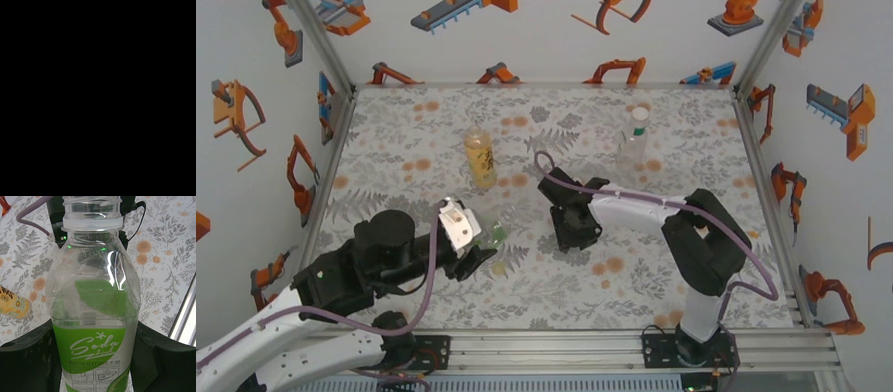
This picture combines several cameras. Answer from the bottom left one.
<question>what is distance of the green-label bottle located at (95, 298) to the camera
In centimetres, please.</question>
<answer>8.1</answer>
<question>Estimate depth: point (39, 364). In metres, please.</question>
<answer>0.073</answer>
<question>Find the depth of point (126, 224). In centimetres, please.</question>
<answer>49.7</answer>
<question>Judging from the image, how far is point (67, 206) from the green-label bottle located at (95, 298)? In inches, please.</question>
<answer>1.9</answer>
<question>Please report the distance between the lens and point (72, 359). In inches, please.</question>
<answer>3.8</answer>
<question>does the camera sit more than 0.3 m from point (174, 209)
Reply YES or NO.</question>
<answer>YES.</answer>
